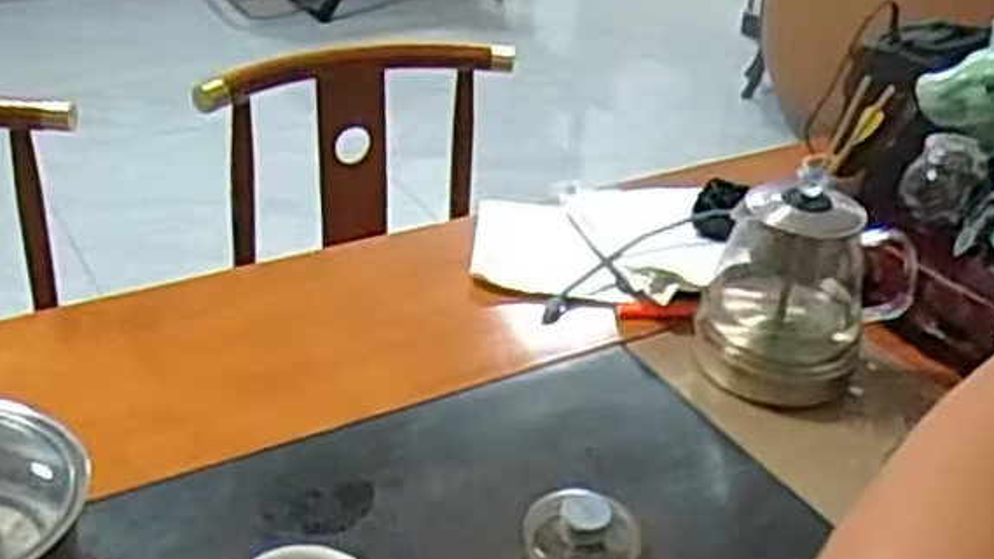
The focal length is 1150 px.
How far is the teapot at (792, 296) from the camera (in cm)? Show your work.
Edge pixels: (860, 204), (719, 387)
Actual size: about 18.8 cm
Apparent size = sqrt((860 - 719)^2 + (387 - 204)^2) = 231 px
Depth = focal length * actual size / apparent size = 1150 * 18.8 / 231 = 93.6 cm
